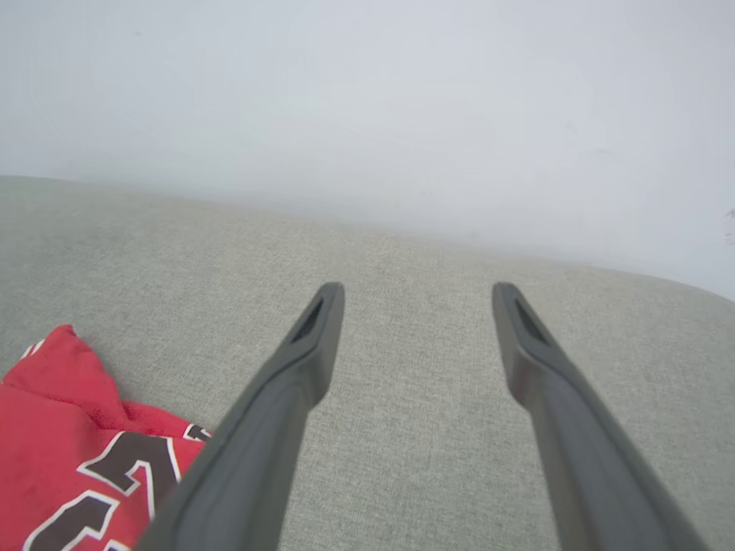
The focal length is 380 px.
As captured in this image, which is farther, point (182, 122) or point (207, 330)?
point (182, 122)

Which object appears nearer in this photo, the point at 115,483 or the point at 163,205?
the point at 115,483

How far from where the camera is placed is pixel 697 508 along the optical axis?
20.0cm

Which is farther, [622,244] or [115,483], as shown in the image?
[622,244]

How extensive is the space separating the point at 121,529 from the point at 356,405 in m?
0.135

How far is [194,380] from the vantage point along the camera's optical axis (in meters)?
0.278

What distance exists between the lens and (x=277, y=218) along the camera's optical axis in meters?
0.467

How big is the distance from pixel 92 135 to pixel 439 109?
618 mm

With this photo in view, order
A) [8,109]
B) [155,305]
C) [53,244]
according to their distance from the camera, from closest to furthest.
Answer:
[155,305] → [53,244] → [8,109]

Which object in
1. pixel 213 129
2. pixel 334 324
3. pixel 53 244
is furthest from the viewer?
pixel 213 129

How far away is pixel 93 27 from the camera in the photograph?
56.3 cm

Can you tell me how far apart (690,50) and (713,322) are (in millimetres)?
297

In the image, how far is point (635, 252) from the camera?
1.687 feet

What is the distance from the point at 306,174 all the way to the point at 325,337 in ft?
1.821

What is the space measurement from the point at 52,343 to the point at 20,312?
0.088 meters

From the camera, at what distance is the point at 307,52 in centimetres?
49.1

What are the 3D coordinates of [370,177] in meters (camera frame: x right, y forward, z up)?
(0.005, 0.577, 0.152)

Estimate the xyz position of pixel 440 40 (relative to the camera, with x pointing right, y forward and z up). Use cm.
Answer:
(8.7, 43.3, 28.2)

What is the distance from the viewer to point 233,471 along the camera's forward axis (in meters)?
0.062

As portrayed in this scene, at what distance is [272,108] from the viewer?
0.557 m

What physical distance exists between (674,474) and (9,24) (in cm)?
100.1

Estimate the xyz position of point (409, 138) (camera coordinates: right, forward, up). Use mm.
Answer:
(59, 519, 194)

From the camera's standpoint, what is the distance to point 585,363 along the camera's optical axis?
0.282 m
